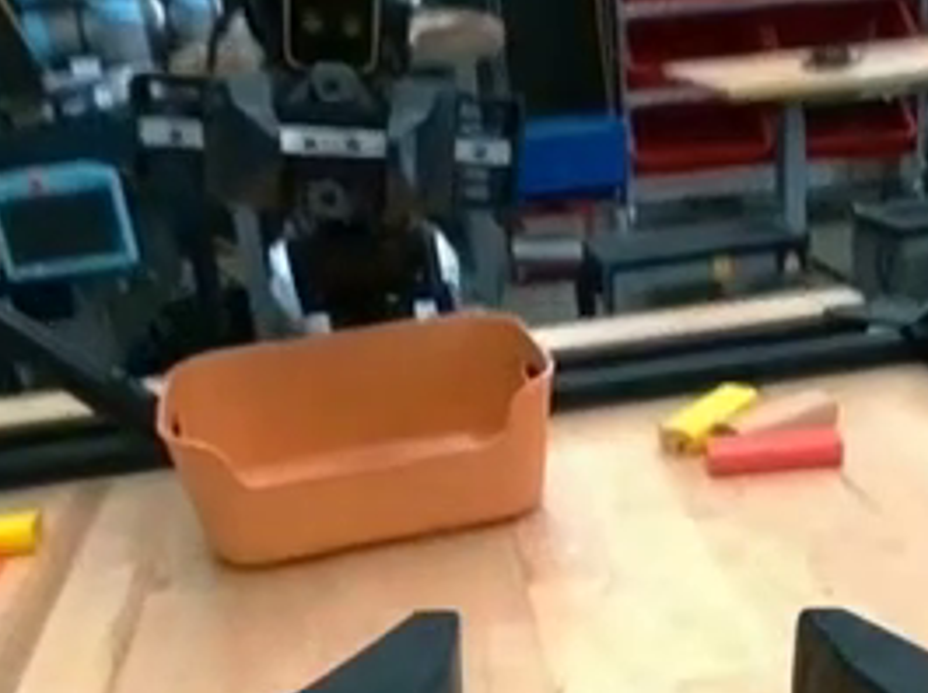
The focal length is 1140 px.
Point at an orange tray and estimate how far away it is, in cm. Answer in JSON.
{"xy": [358, 435], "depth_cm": 68.4}
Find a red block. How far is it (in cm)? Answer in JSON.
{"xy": [786, 449], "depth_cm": 62.6}
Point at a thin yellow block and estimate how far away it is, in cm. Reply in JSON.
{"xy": [8, 533], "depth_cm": 61.9}
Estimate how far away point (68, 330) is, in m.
2.82
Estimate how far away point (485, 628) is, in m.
0.51
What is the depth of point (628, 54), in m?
3.65
